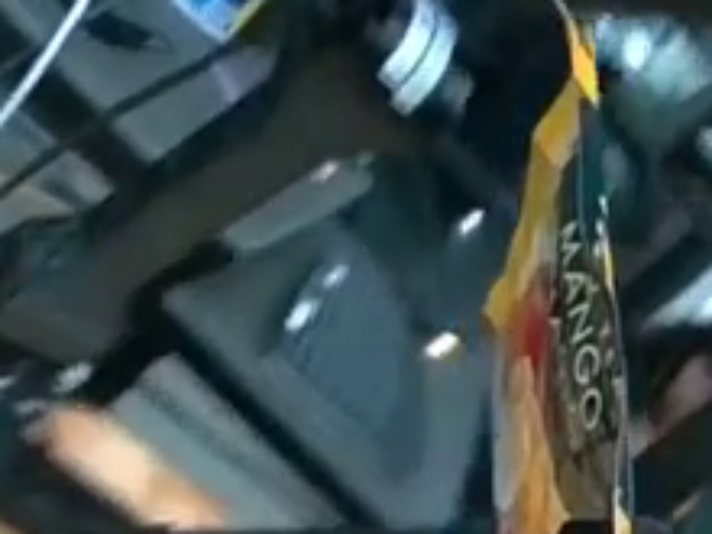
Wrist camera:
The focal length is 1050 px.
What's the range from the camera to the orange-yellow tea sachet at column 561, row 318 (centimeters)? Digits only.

11.2

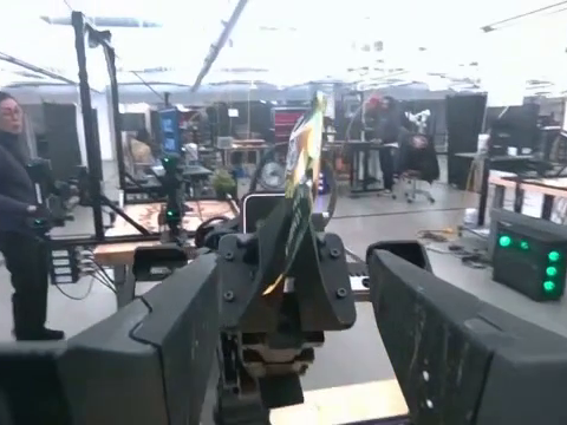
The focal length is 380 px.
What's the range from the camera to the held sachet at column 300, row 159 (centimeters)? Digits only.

15.2

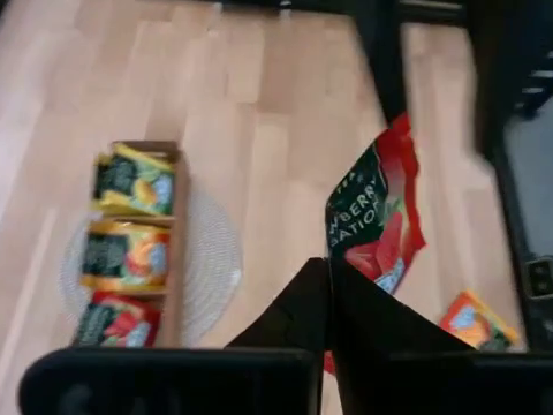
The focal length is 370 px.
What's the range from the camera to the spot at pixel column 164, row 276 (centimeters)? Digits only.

38.6

